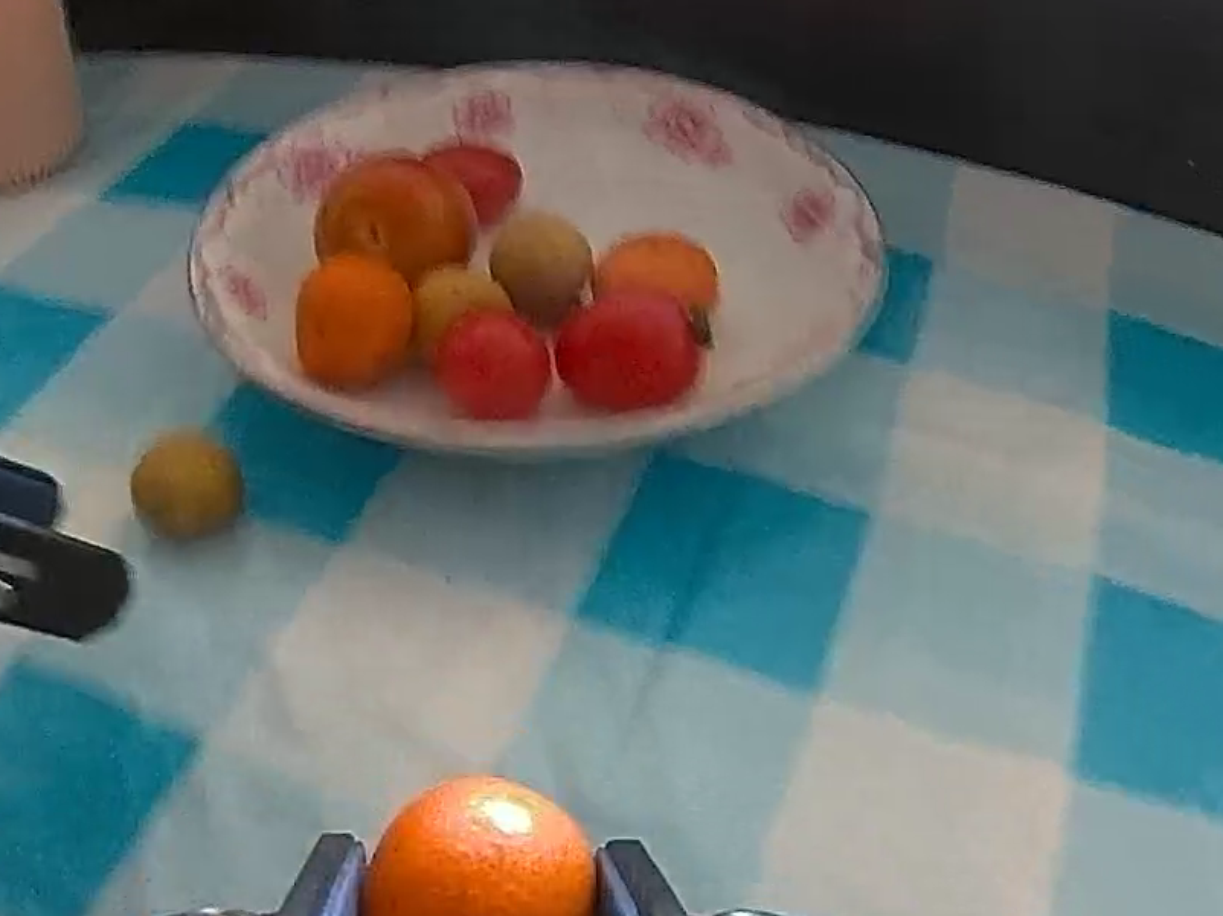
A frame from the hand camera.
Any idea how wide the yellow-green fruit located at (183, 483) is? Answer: I'd estimate 26 millimetres.
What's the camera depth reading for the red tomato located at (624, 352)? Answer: I'd estimate 255 millimetres.
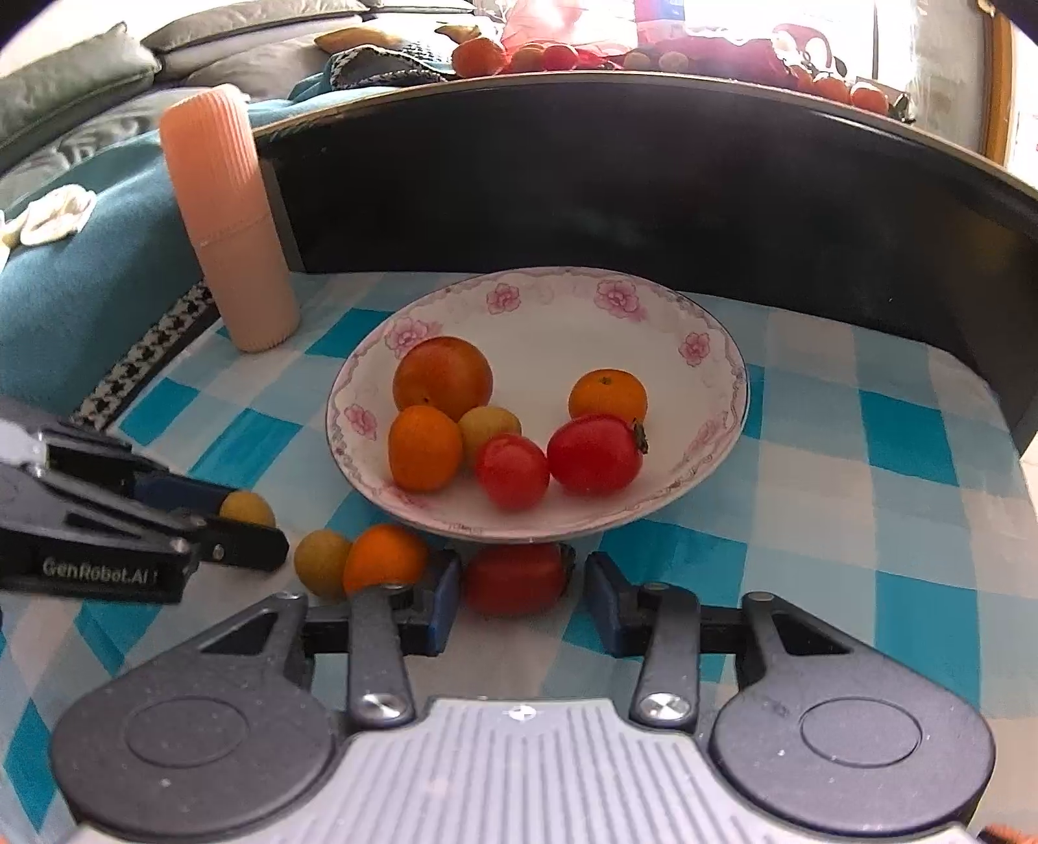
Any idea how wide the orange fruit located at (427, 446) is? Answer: I'd estimate 29 millimetres.
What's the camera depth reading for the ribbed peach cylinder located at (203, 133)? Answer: I'd estimate 191 millimetres.
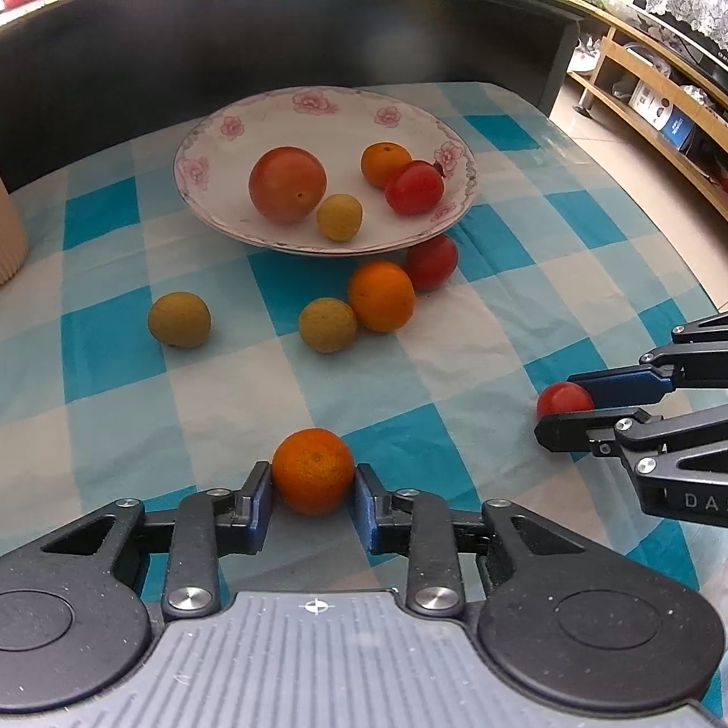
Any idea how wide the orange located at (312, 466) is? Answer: I'd estimate 29 millimetres.
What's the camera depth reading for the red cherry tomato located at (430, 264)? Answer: I'd estimate 206 millimetres.
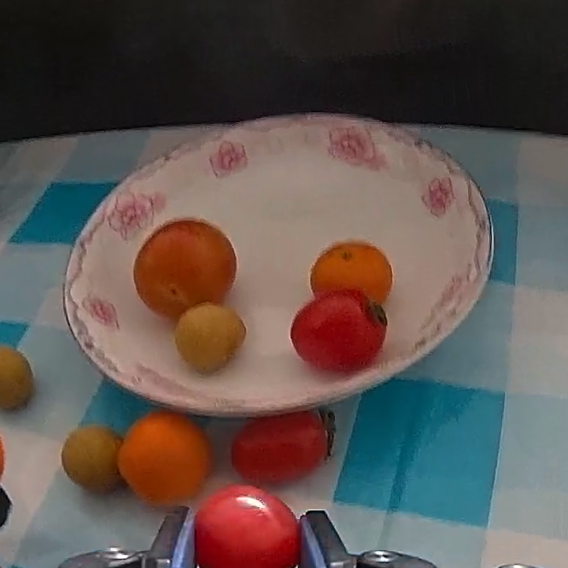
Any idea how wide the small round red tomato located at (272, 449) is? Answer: I'd estimate 24 millimetres.
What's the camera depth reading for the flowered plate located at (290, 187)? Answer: I'd estimate 315 millimetres.
